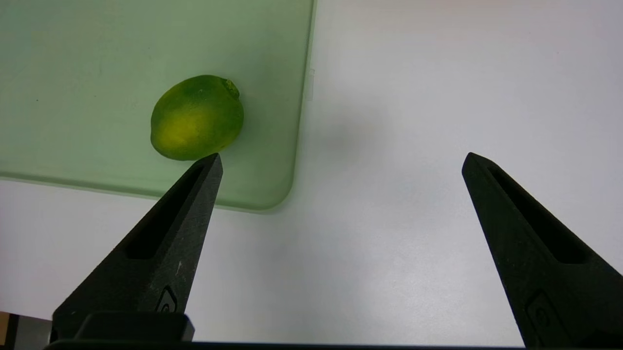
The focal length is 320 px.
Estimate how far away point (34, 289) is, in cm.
33.1
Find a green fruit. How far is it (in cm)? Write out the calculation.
Pixel: (197, 118)
Edges: (150, 133), (241, 102)
Apparent span = √((241 - 150)² + (133 - 102)²) = 96 px
True span ≈ 8.0 cm
Distance = focal length · true span / apparent span = 320 · 8.0 / 96 = 26.7 cm
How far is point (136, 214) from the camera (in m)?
0.32
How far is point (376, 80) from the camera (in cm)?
29.6
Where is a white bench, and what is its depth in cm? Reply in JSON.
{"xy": [370, 253], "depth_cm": 29.1}
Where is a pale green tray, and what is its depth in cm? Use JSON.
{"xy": [263, 160], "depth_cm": 30.5}
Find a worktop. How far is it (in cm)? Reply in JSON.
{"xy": [390, 234], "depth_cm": 29.0}
